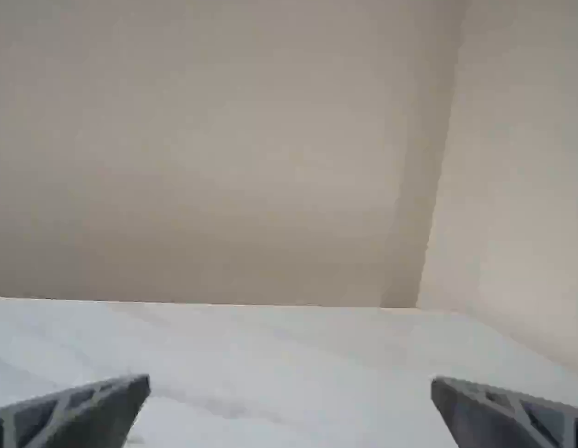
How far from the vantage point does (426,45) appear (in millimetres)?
1071

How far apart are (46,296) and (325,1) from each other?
89.3cm

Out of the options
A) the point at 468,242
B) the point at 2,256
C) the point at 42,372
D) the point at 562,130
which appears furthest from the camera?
the point at 468,242

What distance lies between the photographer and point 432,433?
0.488 m

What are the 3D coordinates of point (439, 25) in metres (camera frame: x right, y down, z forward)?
(0.364, -0.487, 1.070)

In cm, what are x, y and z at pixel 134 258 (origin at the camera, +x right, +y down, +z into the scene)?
(-34.2, 7.3, 97.9)

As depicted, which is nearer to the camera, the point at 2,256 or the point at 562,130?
the point at 562,130

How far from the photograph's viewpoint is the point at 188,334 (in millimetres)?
697

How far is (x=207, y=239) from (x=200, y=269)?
0.072m

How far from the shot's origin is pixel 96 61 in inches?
35.17

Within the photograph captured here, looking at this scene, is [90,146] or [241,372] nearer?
[241,372]

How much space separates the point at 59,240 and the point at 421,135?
873 millimetres

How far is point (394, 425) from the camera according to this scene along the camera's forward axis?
0.499 m

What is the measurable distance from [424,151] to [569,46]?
0.412 metres

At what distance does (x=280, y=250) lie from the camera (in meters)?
1.066

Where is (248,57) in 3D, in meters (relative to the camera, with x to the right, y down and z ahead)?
(-0.088, -0.361, 0.973)

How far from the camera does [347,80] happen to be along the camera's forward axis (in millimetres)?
1038

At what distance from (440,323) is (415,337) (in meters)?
0.128

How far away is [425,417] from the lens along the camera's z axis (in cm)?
52.3

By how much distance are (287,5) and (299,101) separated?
0.675 ft

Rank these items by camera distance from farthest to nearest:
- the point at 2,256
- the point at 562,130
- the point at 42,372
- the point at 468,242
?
the point at 468,242, the point at 2,256, the point at 562,130, the point at 42,372

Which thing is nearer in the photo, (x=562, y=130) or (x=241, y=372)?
(x=241, y=372)

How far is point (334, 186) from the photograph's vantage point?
1073mm
